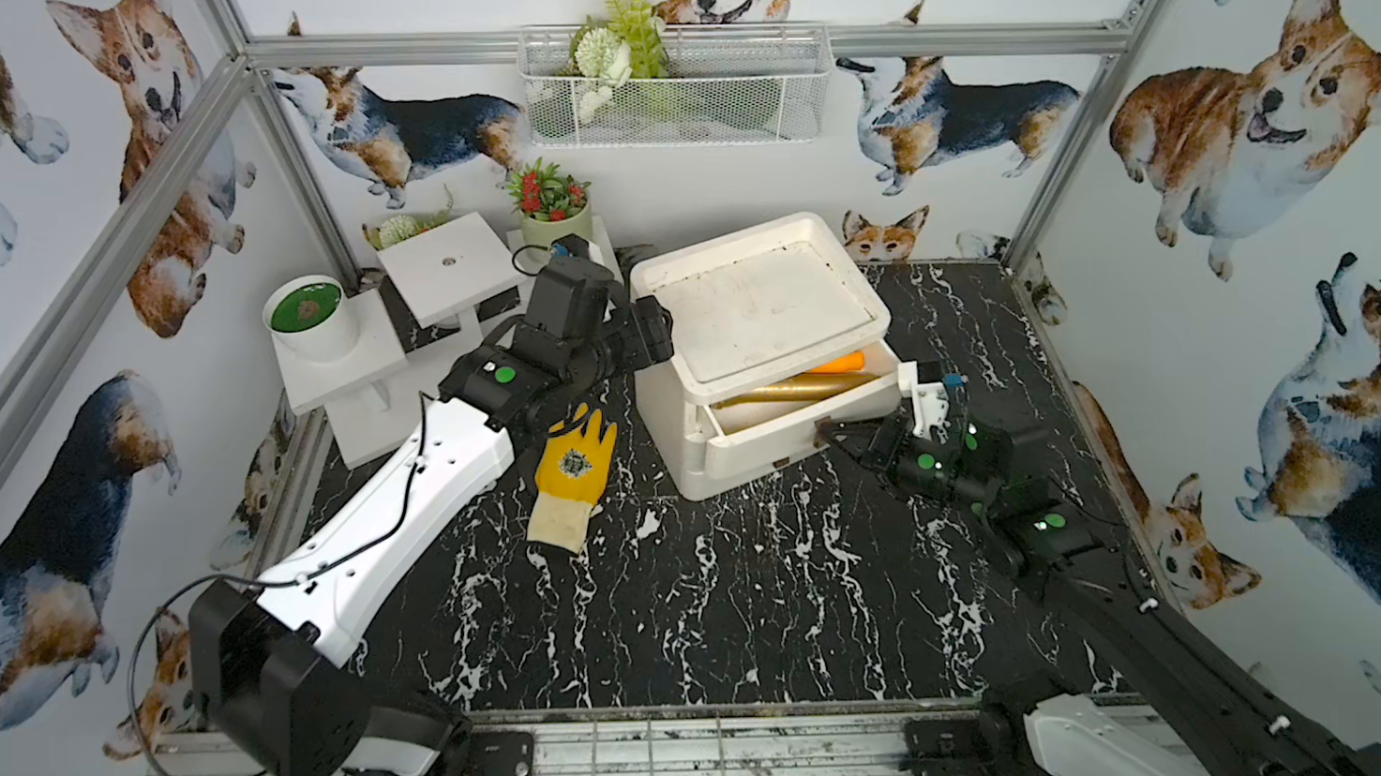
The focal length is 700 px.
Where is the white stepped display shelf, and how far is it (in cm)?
(449, 274), 92.7 cm
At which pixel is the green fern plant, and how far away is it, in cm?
(629, 41), 82.5 cm
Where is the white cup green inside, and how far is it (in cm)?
(313, 315), 86.9 cm
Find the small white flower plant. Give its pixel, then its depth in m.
(395, 229), 1.069 m
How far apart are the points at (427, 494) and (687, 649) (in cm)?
49.3
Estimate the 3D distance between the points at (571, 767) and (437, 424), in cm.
48.8
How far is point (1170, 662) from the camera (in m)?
0.486
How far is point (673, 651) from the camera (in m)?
0.835
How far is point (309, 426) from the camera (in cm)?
109.0
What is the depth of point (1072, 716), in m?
0.620
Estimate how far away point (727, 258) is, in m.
0.888
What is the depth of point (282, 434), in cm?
105.1
